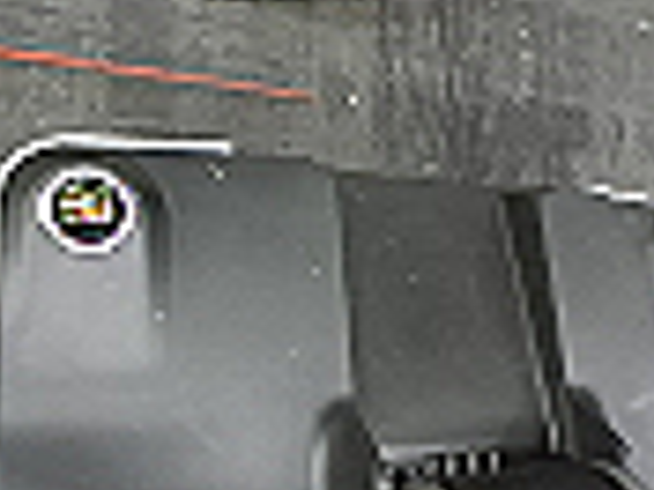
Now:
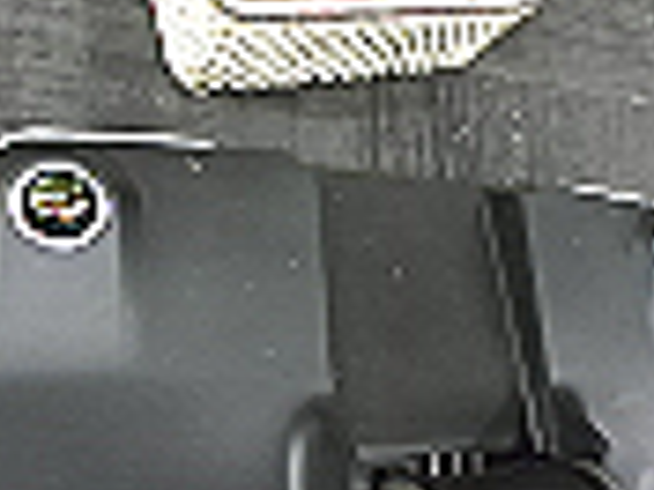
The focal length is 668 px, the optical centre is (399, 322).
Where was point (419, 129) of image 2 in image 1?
[428, 41]
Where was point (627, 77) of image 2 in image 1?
[634, 4]
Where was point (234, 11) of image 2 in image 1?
out of view
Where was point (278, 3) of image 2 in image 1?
out of view
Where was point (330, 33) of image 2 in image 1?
out of view
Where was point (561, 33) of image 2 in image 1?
out of view
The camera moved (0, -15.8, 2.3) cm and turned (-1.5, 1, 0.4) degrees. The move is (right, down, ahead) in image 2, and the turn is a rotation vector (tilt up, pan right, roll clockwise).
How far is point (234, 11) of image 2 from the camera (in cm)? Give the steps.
In image 1: out of view, so can't triangulate
Depth by eye ≈ 56.1 cm
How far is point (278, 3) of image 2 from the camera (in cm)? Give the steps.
In image 1: out of view, so can't triangulate
Depth by eye ≈ 57.8 cm
